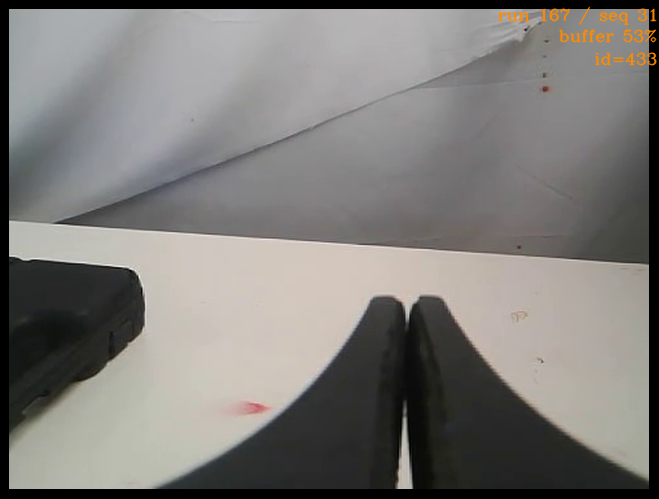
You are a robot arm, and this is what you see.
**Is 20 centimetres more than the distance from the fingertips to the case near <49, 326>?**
no

